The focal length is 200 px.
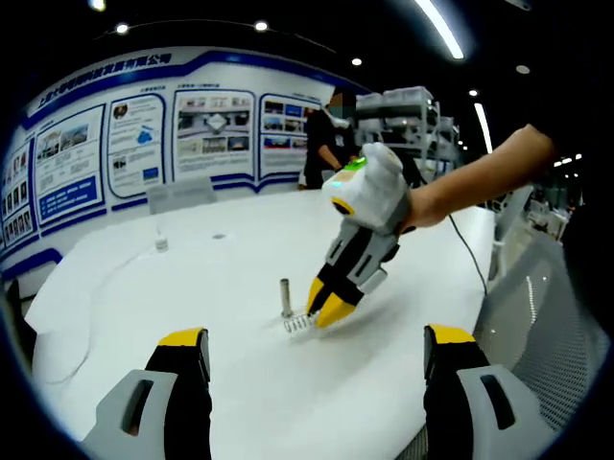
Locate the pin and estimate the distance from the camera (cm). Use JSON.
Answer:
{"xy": [286, 296], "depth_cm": 24.9}

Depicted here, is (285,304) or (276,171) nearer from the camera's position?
(285,304)

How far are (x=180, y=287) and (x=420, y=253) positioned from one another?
0.528m

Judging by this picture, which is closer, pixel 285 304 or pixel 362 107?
pixel 285 304

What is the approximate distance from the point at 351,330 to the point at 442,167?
10.932 feet

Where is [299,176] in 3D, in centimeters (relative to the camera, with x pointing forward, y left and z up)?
(255.6, 17.2, 74.8)

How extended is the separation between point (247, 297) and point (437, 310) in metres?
0.300

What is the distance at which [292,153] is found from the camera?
8.250 feet

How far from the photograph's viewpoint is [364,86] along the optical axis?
9.613 ft

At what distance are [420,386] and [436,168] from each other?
3.048 m

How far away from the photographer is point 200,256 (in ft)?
1.384

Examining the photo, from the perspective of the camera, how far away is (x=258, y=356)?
0.642 feet

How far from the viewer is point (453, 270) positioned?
0.363 m

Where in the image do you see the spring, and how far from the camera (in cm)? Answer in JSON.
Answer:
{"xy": [296, 323], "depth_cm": 22.9}

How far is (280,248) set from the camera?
47.6 cm

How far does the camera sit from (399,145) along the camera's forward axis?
2023 mm

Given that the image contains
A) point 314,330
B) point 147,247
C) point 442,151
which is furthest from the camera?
point 442,151

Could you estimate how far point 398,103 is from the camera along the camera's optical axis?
198.2cm

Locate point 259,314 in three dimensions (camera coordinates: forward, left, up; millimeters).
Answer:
(263, 75, -113)
